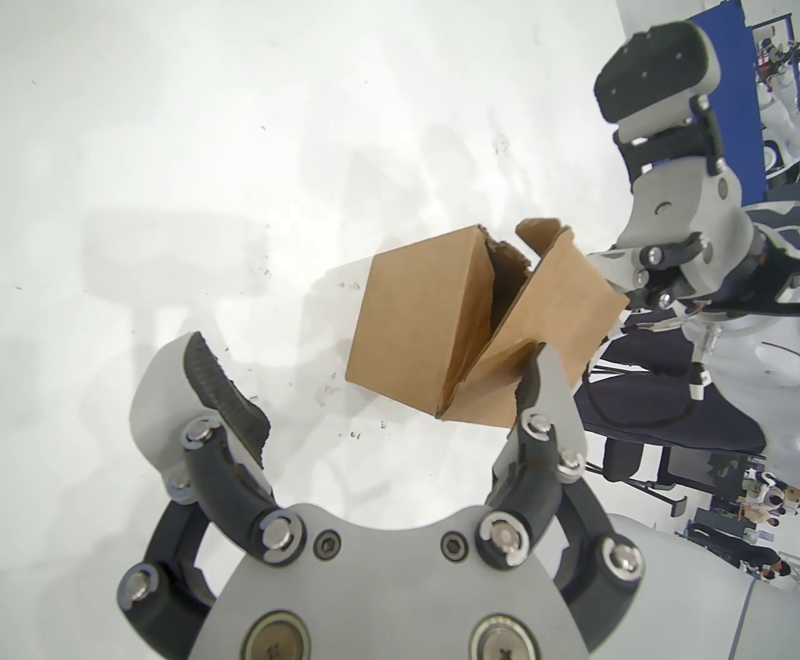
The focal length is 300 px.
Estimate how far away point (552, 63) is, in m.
0.285
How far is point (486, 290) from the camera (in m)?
0.121
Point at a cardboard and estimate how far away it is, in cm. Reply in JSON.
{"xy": [454, 315], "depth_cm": 11.9}
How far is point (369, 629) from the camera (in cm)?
4.6
